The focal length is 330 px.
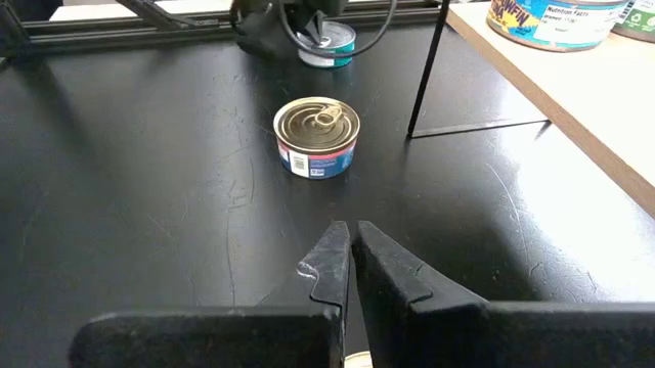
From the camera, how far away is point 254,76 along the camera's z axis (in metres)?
0.469

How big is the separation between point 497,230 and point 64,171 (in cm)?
43.4

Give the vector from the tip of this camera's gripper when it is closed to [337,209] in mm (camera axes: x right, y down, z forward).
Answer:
(1, 8, 209)

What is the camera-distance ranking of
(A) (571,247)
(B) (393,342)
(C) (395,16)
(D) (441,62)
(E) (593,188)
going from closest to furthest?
(B) (393,342)
(A) (571,247)
(E) (593,188)
(D) (441,62)
(C) (395,16)

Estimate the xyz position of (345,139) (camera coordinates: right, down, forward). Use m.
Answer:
(0.019, -0.040, 0.319)

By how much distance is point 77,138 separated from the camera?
14.74 inches

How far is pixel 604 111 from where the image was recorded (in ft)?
0.599

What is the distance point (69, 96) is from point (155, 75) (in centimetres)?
10.8

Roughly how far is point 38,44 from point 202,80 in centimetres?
26.6

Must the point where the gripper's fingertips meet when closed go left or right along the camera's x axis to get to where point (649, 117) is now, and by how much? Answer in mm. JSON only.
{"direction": "right", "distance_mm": 166}

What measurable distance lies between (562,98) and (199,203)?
29.5 centimetres

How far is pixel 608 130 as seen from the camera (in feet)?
0.563

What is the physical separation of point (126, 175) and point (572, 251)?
17.03 inches

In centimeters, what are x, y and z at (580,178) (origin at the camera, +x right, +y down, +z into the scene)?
(27.5, -0.3, 35.4)

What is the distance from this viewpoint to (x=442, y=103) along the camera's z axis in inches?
17.17

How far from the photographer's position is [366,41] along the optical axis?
0.548 meters

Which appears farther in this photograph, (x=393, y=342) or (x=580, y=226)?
(x=580, y=226)

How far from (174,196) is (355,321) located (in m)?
0.205

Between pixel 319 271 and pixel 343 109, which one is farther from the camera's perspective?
pixel 343 109

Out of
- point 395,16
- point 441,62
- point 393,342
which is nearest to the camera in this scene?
point 393,342

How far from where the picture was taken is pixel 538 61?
21.9 centimetres

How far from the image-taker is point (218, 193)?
1.070 ft

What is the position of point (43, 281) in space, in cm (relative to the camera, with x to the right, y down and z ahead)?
(-22.4, 8.0, 26.1)

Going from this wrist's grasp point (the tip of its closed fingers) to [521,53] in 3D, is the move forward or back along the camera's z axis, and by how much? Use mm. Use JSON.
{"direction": "forward", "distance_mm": 117}

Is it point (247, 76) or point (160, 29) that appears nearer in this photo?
point (247, 76)

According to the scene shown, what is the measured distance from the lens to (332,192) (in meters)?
0.331

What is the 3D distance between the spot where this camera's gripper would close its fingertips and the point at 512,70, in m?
0.183
